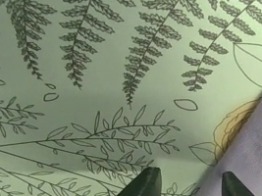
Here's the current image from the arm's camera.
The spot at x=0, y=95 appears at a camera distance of 13 centimetres.
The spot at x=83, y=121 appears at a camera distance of 14 centimetres.
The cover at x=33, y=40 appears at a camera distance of 12 centimetres.
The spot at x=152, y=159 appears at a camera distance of 15 centimetres.
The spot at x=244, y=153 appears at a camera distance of 15 centimetres.
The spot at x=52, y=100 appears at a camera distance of 14 centimetres.
